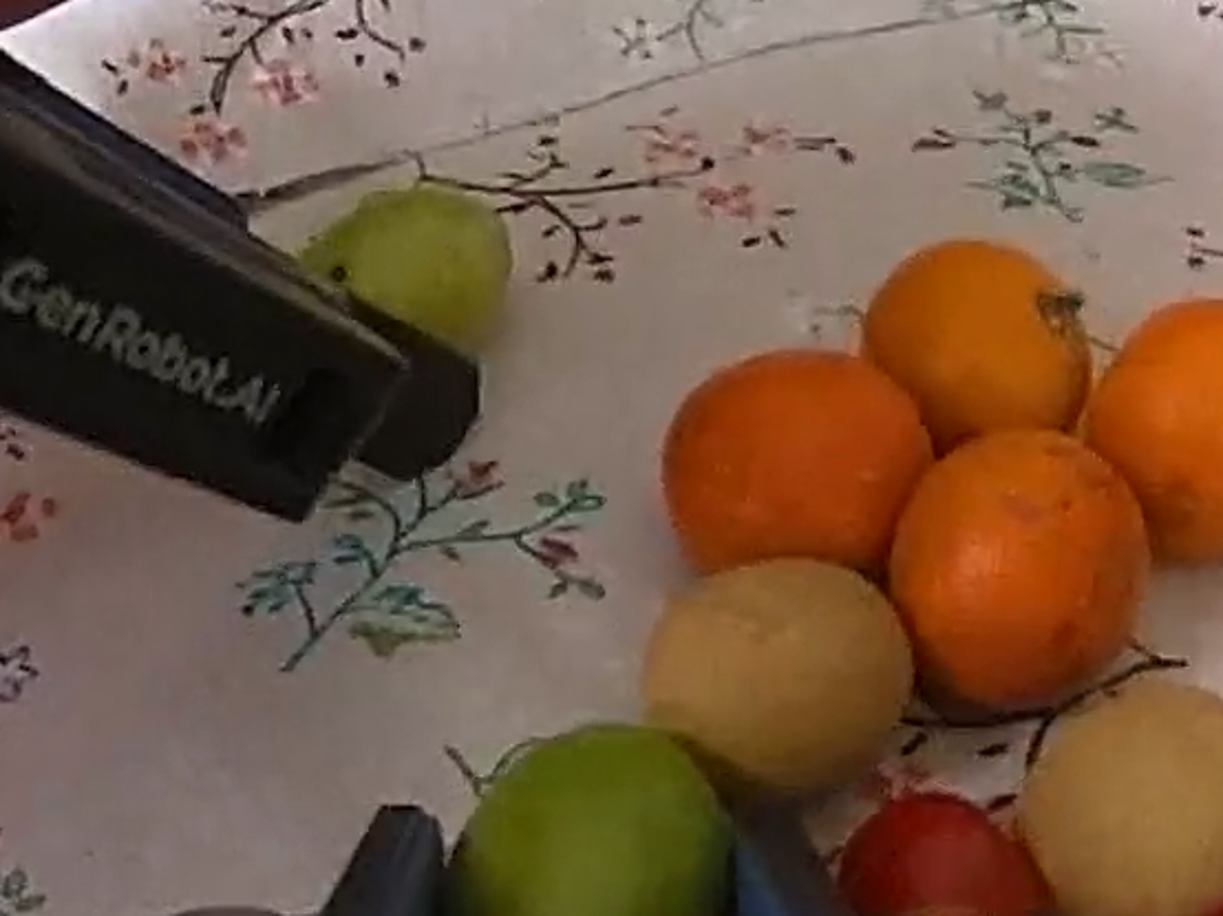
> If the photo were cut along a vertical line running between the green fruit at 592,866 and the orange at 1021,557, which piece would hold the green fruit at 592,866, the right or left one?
left
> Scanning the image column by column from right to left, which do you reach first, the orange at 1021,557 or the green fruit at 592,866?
the orange
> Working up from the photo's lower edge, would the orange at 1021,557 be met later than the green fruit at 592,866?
yes
